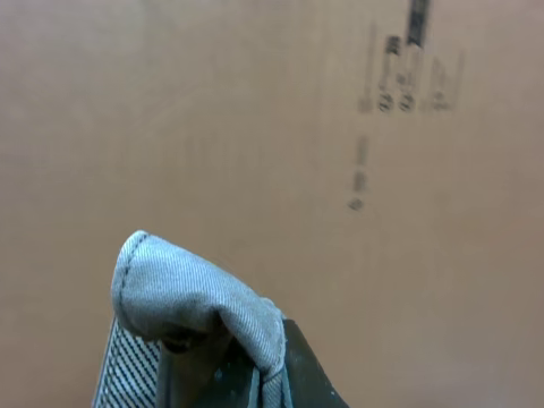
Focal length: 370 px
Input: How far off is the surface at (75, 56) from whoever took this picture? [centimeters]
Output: 25.0 centimeters.
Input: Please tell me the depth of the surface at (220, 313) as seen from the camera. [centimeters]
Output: 7.9 centimeters.
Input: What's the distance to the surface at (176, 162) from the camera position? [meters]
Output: 0.297 meters.
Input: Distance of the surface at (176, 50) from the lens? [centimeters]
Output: 26.8 centimeters.
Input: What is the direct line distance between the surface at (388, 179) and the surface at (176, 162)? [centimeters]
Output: 20.6 centimeters.
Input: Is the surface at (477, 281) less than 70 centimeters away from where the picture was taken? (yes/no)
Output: Yes.
